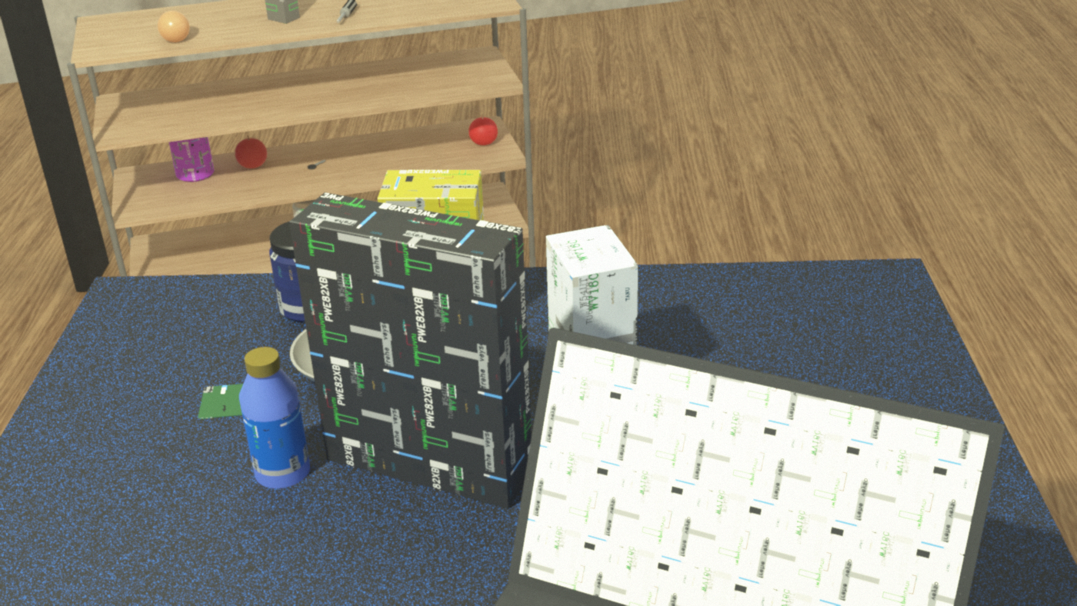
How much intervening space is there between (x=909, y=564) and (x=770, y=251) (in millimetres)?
2354

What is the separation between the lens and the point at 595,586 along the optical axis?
0.99 meters

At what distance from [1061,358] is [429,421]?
210.6 centimetres

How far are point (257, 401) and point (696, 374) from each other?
1.322 feet

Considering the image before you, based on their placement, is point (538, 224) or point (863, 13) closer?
point (538, 224)

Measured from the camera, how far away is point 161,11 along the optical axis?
7.938 feet

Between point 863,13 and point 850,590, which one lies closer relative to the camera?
point 850,590

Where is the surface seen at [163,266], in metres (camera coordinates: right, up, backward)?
(-0.786, 0.077, -2.558)

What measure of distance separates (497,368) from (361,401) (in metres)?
0.16

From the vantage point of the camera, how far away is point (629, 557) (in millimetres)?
975

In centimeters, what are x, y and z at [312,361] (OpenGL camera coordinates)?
(-20.6, -5.4, -111.1)

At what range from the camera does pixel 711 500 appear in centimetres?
94.9

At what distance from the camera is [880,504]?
2.958 feet

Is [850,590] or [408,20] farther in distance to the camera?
[408,20]

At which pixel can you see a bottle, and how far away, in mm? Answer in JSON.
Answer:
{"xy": [273, 421], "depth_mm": 1101}

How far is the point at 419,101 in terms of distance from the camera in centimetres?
241.5

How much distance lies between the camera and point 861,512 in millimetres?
907

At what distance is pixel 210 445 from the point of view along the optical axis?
1.20 meters
